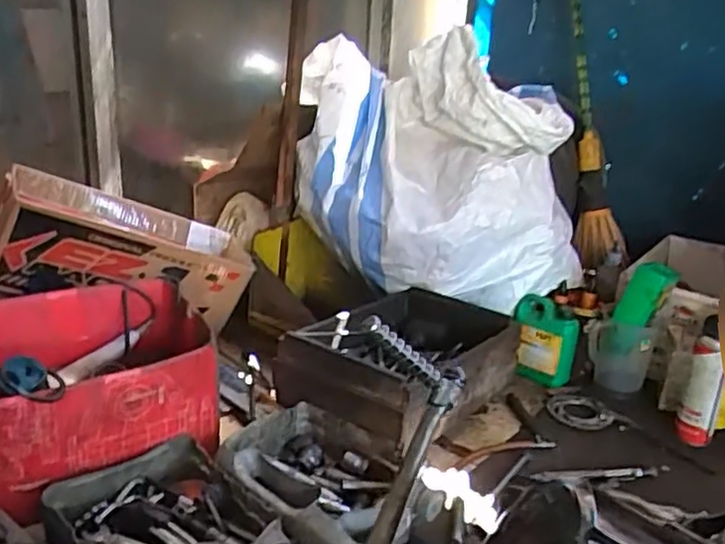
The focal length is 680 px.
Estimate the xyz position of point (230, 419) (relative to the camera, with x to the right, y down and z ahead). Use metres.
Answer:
(-0.241, 0.271, 1.241)

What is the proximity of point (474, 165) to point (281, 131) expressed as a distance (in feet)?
1.496

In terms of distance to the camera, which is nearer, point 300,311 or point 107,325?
point 107,325

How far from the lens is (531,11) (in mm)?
1917

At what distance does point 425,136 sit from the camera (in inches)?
60.90

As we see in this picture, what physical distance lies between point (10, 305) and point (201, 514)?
19.29 inches

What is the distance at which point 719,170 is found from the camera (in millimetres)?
1747

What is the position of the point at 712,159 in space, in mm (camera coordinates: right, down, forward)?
(907, -292, 1752)

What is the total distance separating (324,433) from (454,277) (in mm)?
475

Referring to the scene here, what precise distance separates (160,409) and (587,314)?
0.916 metres

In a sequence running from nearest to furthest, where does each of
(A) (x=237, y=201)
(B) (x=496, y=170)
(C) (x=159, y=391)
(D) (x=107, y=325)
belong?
(C) (x=159, y=391) → (D) (x=107, y=325) → (B) (x=496, y=170) → (A) (x=237, y=201)

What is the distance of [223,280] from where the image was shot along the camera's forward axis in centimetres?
144.9

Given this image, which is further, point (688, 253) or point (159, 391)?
point (688, 253)

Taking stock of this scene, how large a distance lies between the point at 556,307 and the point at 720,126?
74.8 centimetres

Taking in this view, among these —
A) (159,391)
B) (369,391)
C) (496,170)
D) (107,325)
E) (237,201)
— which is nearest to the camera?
(159,391)

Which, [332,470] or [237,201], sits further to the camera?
[237,201]

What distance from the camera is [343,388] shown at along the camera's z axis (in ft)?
3.588

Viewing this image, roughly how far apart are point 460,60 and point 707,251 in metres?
0.867

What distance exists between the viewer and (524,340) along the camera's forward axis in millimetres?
1437

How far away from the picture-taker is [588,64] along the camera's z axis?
1840 mm

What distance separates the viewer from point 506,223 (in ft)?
4.594

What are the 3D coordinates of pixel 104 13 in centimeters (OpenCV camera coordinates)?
(-53.8, -54.0, 141.2)

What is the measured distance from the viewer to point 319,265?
1.747 m
